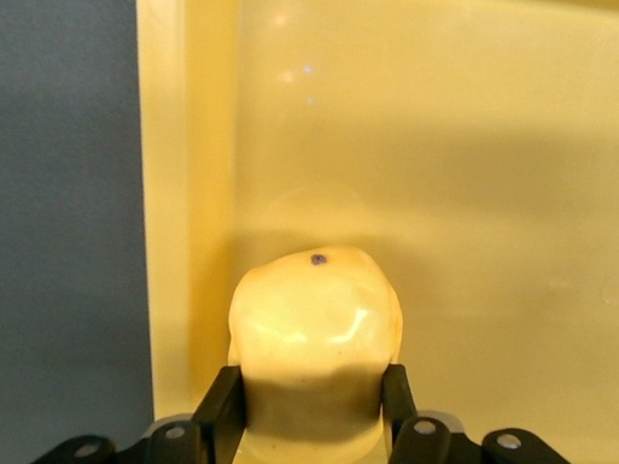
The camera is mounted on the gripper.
### the depth at the spot at <58, 107>?
176 mm

### What's the front-to-back distance from the spot at <399, 107> to the spot at <109, 350>, relative to the camera?
43 mm

### In this picture, how far from the camera is the spot at <521, 15>?
160 mm

